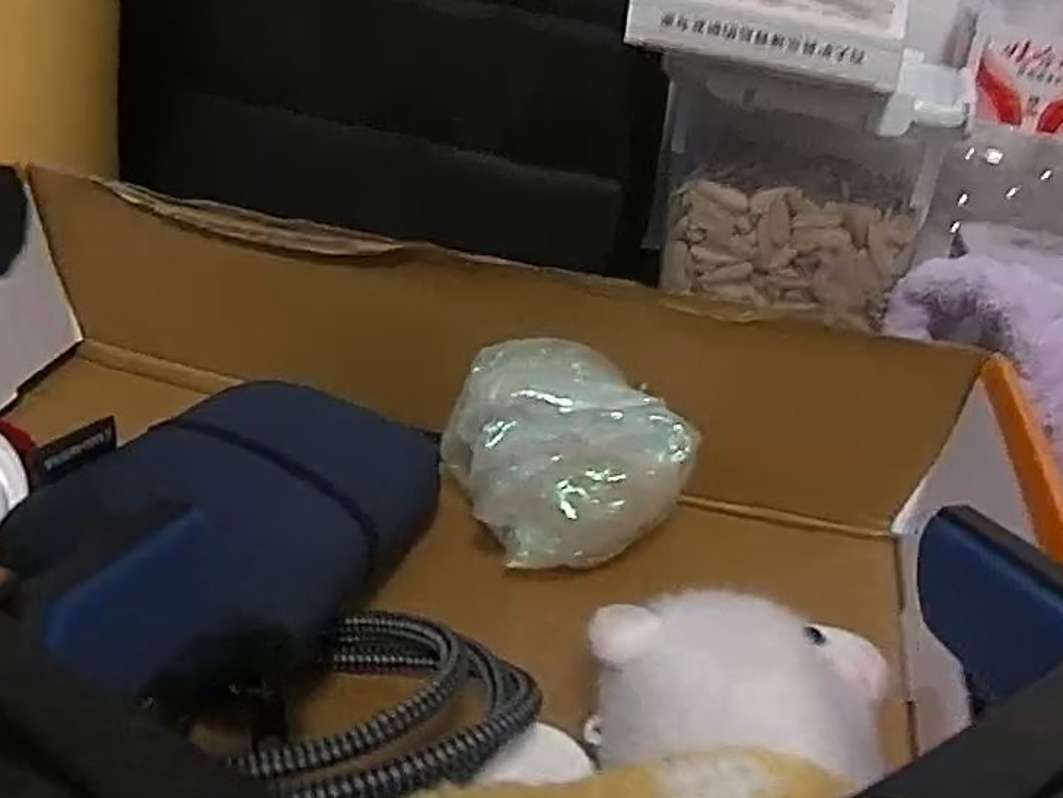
**Question:** By the rule that equal-sized things look smaller with distance, which of two equal-sized objects at these positions would seem smallest, the white plush toy or the seed jar?
(a) the white plush toy
(b) the seed jar
**Answer:** (b) the seed jar

**Question:** To slide the seed jar to the nearest side edge of the photo, which way should it move, left or right?
(a) left
(b) right
**Answer:** (b) right

**Question:** Hit the navy pouch sideways toward the farthest side edge of the frame. Which way is that, right or left?
(a) left
(b) right
**Answer:** (b) right

**Question:** If you cropped inward from the right edge of this photo, which would be cut off first, the navy pouch or the seed jar?
(a) the navy pouch
(b) the seed jar
**Answer:** (b) the seed jar

**Question:** Swinging the camera to the left, is the open cardboard box @ column 336, row 292 lost from view earlier or later than the middle of the current shot?
(a) later
(b) earlier
**Answer:** (a) later

**Question:** If the seed jar and the white plush toy swapped places, would the seed jar end up farther from the camera than it is now?
(a) yes
(b) no
**Answer:** (b) no

